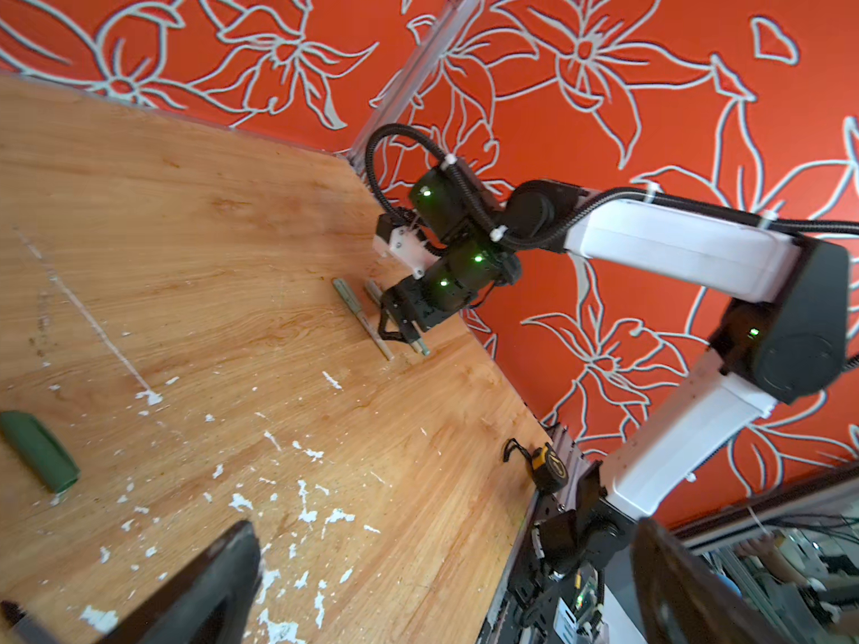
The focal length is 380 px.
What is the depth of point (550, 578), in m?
0.496
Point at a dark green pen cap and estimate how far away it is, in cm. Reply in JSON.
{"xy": [29, 438], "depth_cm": 24.0}
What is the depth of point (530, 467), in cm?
63.2
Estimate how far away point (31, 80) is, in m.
0.404
